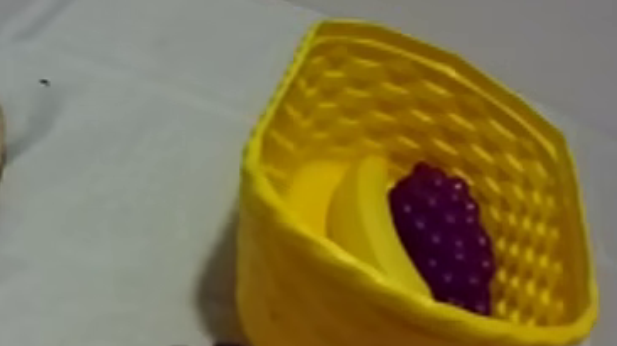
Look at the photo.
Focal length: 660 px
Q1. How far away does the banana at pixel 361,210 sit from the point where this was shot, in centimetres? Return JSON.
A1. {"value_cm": 37.7}

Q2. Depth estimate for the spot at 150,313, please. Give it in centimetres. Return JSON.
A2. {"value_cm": 31.7}

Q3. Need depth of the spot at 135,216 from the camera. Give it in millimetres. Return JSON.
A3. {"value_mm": 363}

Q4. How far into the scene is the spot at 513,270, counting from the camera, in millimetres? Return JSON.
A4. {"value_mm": 371}

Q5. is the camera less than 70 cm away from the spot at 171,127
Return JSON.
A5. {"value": true}

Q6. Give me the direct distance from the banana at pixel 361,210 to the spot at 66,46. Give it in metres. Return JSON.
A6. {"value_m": 0.260}

